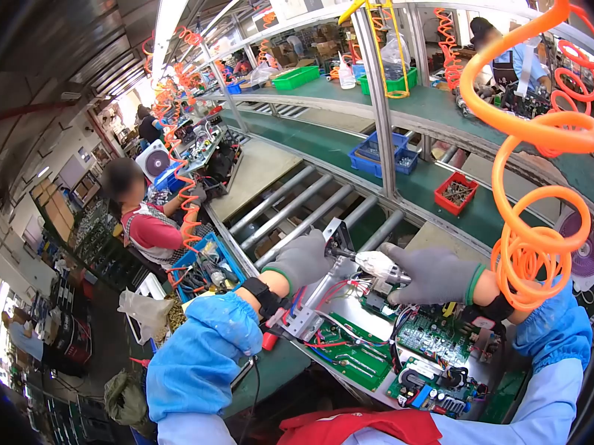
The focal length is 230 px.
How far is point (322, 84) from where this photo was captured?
3.408ft

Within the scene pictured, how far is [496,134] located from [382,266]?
1.723 ft

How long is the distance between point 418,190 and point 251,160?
1.15m

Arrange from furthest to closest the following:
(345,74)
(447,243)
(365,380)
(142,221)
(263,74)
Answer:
(263,74), (142,221), (345,74), (447,243), (365,380)

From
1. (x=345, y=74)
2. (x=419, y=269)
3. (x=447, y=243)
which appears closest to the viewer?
(x=419, y=269)

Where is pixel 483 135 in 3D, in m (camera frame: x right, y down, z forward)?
(0.517, -0.241, 0.440)

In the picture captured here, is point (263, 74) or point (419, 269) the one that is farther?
point (263, 74)

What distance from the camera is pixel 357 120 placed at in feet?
4.89

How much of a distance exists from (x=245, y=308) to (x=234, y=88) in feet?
5.96

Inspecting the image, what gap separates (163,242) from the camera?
1090mm

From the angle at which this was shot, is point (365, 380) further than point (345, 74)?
No

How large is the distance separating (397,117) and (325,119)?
1125 millimetres

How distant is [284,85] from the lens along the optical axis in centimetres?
116.1

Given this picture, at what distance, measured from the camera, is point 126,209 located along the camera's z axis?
3.226 feet

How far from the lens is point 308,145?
1473 mm

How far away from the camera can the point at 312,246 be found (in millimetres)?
366

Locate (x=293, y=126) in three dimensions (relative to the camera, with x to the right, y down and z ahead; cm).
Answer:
(-3.7, -81.4, 182.3)

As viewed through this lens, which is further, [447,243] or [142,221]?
[142,221]

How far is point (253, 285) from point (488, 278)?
314mm

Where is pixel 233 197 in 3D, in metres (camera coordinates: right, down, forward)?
(-0.388, -0.155, 1.361)

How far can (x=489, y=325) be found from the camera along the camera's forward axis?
0.22 m

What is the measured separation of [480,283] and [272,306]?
0.28 metres

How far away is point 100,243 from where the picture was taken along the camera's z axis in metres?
1.90
